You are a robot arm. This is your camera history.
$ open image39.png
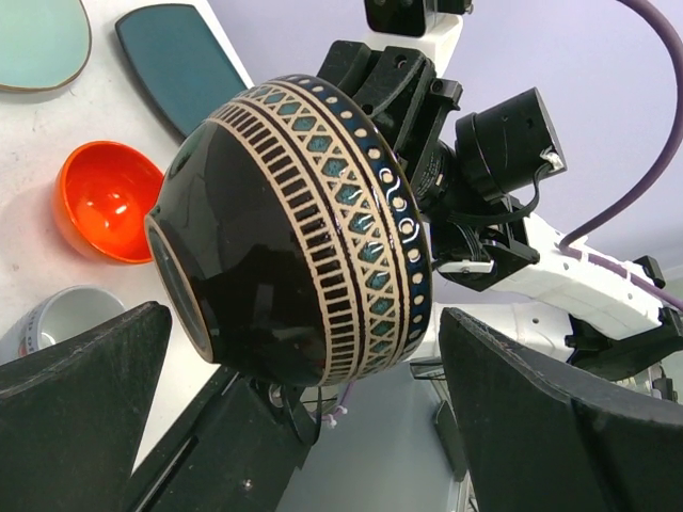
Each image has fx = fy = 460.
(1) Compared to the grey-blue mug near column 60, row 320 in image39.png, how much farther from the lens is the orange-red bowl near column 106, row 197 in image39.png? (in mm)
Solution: Approx. 117 millimetres
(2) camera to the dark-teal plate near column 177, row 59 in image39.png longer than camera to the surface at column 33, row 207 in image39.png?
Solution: Yes
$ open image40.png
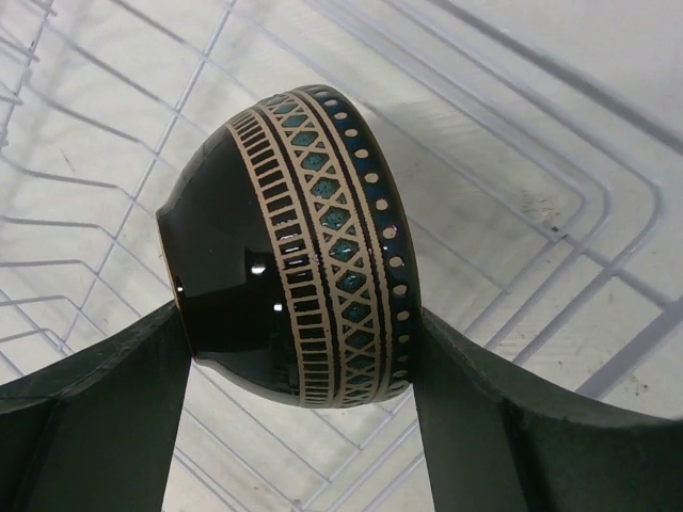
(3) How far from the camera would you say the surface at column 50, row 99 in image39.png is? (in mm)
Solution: Approx. 416 millimetres
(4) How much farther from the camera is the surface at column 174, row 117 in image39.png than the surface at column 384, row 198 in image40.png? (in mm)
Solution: 407 millimetres
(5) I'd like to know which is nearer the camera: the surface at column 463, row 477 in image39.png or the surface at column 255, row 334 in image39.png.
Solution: The surface at column 255, row 334 in image39.png
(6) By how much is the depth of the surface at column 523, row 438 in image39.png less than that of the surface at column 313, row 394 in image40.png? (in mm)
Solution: 39 millimetres
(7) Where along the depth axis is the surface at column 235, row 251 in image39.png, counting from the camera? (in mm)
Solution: Approx. 124 millimetres
